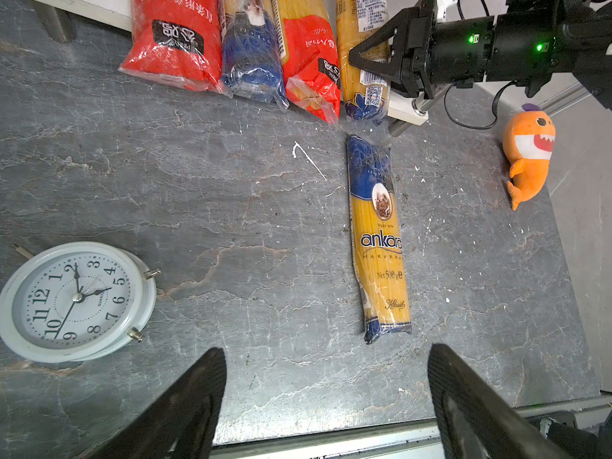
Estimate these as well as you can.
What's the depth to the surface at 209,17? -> Its depth is about 0.25 m.
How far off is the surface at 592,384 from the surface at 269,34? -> Estimated: 0.88 m.
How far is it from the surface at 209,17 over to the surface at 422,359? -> I'd say 0.47 m.
